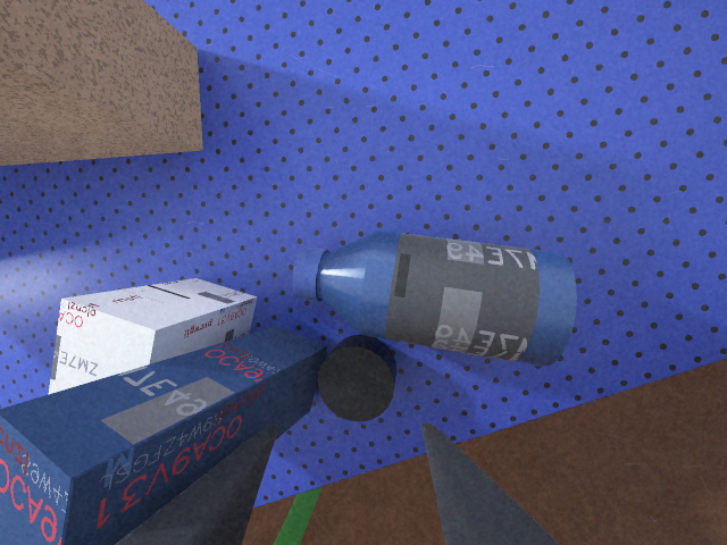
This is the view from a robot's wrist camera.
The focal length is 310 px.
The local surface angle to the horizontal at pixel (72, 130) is 90°.
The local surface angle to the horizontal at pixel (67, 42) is 90°.
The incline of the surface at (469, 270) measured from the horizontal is 32°.
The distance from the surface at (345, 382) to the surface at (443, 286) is 88 mm.
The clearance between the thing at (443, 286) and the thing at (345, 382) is 11 mm.
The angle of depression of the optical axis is 79°.
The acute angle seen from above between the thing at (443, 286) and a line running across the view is 7°.
